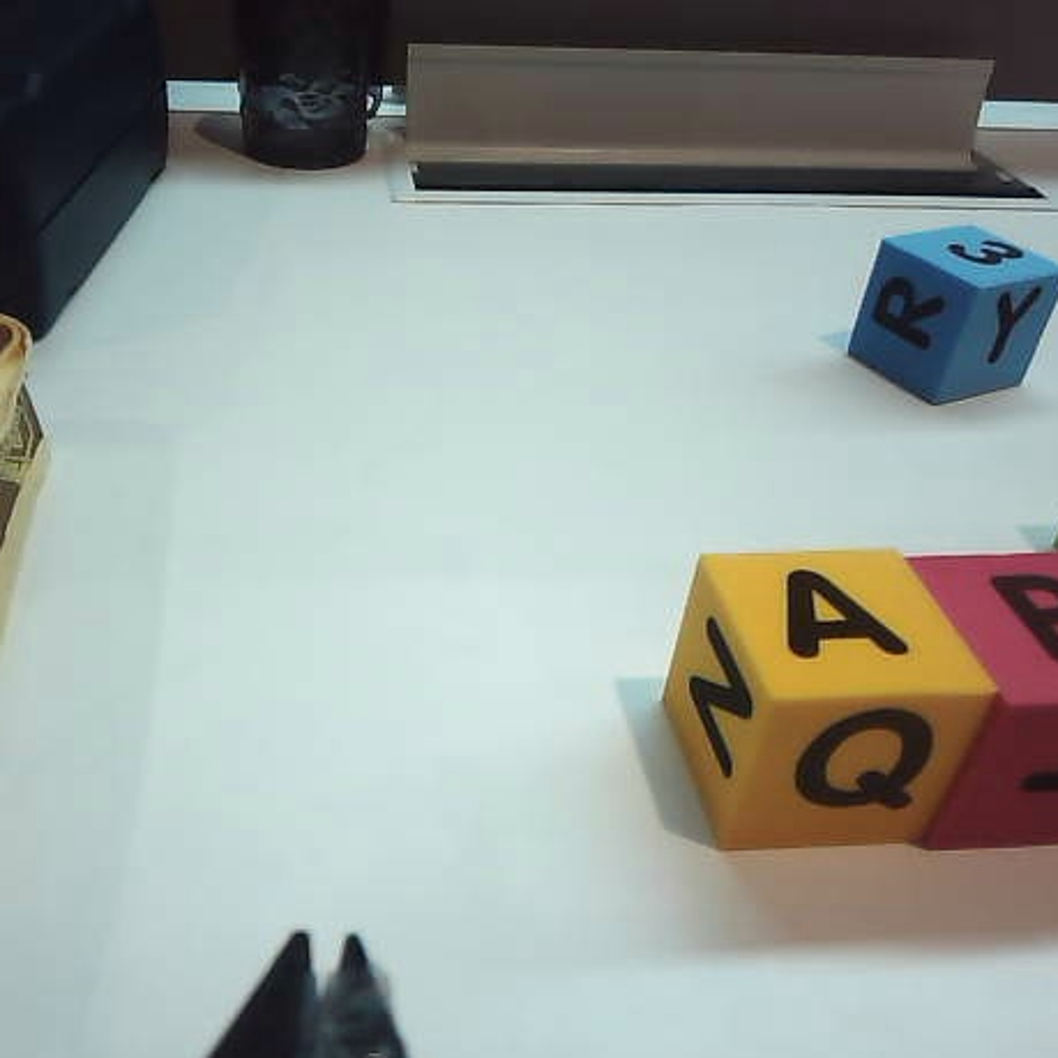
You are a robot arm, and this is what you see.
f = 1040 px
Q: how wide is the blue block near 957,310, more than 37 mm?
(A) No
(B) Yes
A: B
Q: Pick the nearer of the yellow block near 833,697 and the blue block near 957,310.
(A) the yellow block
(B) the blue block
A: A
